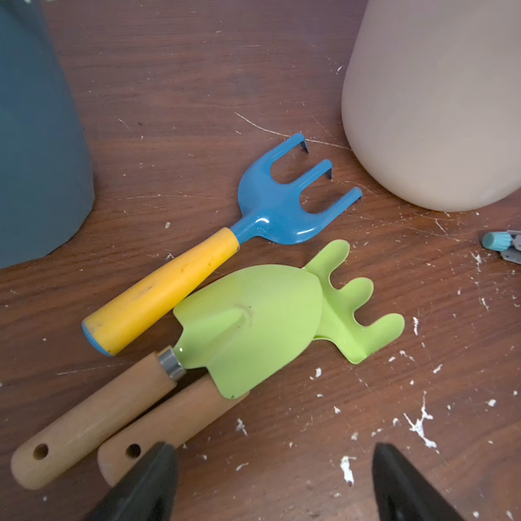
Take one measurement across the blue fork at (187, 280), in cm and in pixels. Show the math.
True span ~ 19.5 cm
Endpoints: (103, 353), (329, 161)
Span in the image = sqrt((329 - 103)**2 + (353 - 161)**2) = 297 px
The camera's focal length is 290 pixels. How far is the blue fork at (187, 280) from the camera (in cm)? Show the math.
Depth = focal length * true span / span in the image = 290 * 19.5 / 297 = 19.0 cm
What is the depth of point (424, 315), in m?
0.224
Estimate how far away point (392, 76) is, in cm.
18.7
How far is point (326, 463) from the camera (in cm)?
17.9
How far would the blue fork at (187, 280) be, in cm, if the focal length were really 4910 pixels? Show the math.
Depth = focal length * true span / span in the image = 4910 * 19.5 / 297 = 322.4 cm
